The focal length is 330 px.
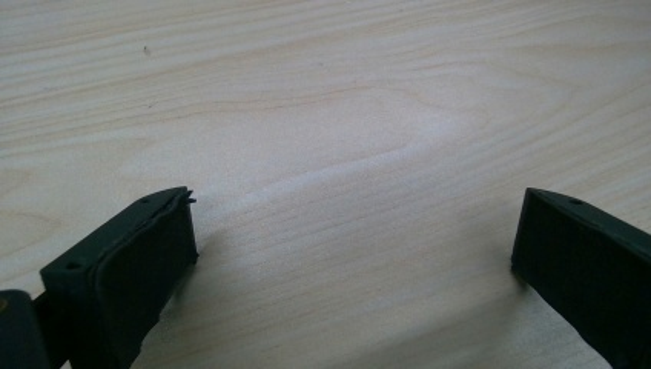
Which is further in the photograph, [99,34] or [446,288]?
[99,34]

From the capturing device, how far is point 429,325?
91 millimetres

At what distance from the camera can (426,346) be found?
0.089m

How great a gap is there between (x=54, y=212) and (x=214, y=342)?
6.7 centimetres

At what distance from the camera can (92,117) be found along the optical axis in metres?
0.121

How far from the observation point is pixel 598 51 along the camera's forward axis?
135mm

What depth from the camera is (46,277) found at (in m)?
0.055

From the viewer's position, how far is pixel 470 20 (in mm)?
143

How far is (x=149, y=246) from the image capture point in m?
0.068

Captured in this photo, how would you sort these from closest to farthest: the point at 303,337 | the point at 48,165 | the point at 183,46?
the point at 303,337 < the point at 48,165 < the point at 183,46

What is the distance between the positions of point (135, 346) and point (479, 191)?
10.2cm

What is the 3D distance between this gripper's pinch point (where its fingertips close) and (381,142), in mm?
25

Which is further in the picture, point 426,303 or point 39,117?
point 39,117

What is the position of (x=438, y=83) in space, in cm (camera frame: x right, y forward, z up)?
(4.3, 12.8, 3.9)

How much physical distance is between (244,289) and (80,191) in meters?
0.065

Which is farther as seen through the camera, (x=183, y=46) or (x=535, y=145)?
(x=183, y=46)

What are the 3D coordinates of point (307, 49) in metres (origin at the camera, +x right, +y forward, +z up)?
(-0.007, 0.135, 0.055)

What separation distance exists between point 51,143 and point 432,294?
136mm

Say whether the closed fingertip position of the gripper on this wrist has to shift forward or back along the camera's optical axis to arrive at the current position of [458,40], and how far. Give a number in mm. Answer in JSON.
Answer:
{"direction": "forward", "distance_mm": 24}

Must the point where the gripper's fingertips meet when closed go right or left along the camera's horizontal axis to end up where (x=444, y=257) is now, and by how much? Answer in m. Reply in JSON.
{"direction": "right", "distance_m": 0.026}

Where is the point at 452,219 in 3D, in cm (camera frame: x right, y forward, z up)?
(4.0, 10.4, -1.1)

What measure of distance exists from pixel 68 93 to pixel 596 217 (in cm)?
16.8

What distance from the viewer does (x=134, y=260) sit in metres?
0.064

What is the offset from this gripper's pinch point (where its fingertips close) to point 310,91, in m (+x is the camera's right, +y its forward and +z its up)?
(-0.015, 0.012, 0.043)

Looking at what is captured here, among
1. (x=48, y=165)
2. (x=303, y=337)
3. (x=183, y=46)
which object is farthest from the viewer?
(x=183, y=46)

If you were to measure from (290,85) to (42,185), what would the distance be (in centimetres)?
9.1

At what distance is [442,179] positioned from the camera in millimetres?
110
